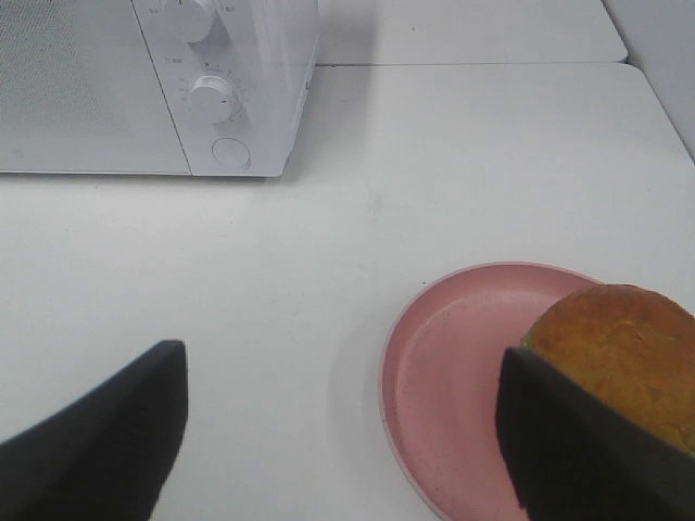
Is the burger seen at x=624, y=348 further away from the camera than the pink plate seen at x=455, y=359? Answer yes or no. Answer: No.
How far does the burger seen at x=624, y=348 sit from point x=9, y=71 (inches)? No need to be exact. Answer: 20 in.
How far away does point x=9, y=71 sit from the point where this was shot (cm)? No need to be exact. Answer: 46 cm.
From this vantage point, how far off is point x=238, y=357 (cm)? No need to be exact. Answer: 41 cm.
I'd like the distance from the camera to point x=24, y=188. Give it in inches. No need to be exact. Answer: 22 in.
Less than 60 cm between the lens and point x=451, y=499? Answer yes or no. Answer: Yes.
